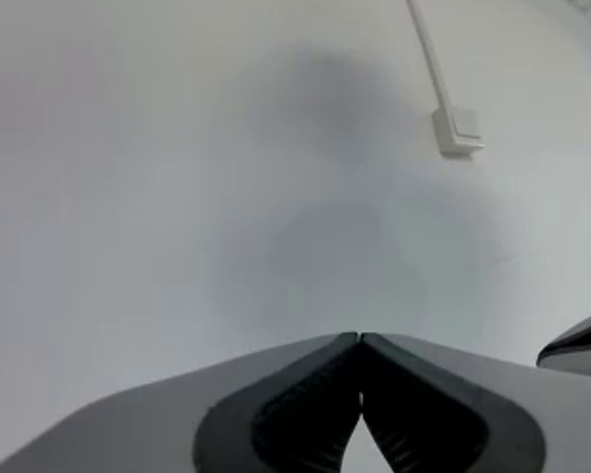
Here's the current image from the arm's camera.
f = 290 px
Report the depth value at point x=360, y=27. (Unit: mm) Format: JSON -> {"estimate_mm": 454}
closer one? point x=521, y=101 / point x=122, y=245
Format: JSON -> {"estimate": "point x=122, y=245"}
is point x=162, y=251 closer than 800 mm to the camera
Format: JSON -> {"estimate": true}
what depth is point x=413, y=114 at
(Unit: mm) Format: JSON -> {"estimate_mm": 457}
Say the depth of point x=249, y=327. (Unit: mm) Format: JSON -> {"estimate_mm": 368}
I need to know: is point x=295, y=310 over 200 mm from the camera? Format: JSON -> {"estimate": true}
